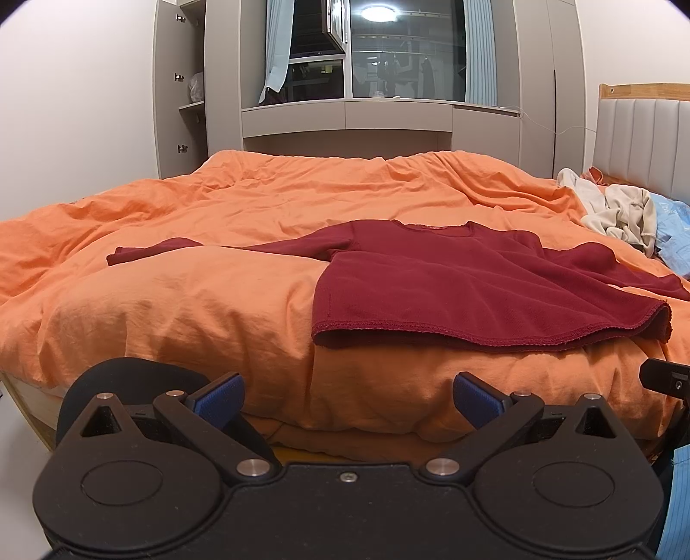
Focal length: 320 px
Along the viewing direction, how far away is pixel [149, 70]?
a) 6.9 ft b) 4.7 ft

b)

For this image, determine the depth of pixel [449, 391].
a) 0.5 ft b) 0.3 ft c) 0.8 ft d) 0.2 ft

c)

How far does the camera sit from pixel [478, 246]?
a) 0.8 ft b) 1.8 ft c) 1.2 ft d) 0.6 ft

b)

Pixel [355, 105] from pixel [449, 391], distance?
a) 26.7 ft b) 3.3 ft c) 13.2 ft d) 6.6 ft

d)

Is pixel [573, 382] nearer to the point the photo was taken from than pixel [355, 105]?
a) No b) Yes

b)

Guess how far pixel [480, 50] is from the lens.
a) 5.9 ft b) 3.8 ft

a)

